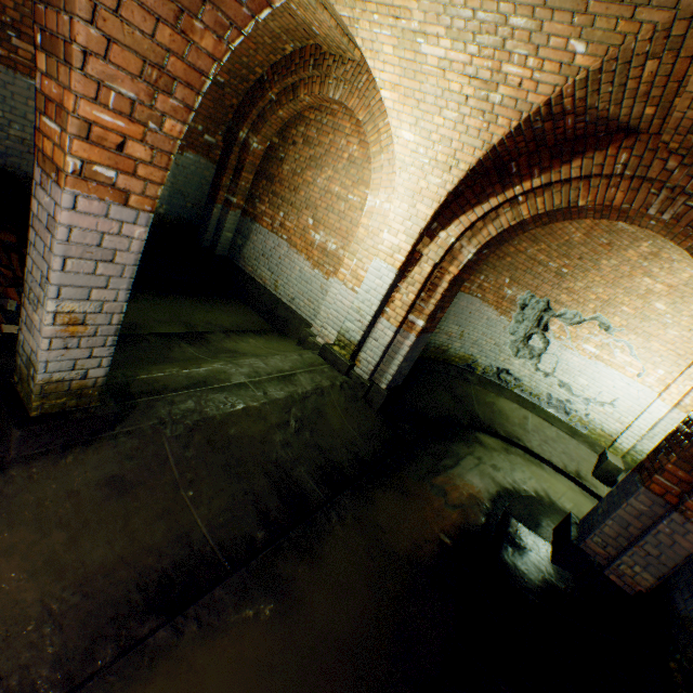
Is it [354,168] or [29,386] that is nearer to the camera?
[29,386]

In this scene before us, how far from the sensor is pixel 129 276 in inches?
90.5

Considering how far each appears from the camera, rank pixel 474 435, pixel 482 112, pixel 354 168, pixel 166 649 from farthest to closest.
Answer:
pixel 474 435 > pixel 354 168 > pixel 482 112 > pixel 166 649

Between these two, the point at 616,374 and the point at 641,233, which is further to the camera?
the point at 616,374

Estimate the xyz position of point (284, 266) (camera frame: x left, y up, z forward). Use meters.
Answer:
(1.27, 1.63, 7.09)

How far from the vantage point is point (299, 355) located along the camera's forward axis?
18.3 feet

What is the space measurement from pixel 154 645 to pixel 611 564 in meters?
4.73

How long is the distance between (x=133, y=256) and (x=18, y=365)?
1.20m

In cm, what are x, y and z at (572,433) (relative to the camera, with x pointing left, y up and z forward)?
(-554, -214, 851)

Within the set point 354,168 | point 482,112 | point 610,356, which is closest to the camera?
point 482,112

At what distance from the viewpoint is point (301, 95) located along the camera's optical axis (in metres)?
6.20

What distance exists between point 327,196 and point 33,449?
561 cm

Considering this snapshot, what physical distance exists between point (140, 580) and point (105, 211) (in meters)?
2.38

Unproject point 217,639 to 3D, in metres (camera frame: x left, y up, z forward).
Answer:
(0.89, -2.01, 2.38)

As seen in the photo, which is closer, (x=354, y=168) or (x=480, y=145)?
(x=480, y=145)

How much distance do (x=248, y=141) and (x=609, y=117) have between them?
19.9 feet

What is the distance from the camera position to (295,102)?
6340 mm

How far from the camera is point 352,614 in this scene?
2.94 metres

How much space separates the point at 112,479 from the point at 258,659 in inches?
65.5

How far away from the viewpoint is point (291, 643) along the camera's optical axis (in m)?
2.55

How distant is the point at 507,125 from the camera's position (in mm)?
3588

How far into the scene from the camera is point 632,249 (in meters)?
6.54

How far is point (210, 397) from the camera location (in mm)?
3727
